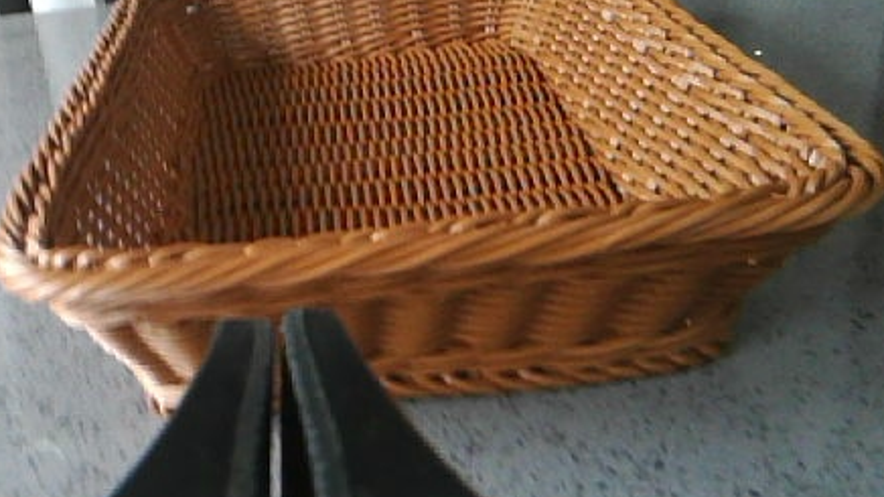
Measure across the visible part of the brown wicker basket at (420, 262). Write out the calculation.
Real span ≈ 24.2 cm
Edges: (6, 205), (850, 128)
Span in pixels = √((850 − 6)² + (205 − 128)²) = 848 px
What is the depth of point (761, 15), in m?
0.58
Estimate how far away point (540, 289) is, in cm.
26.2
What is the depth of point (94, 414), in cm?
30.5
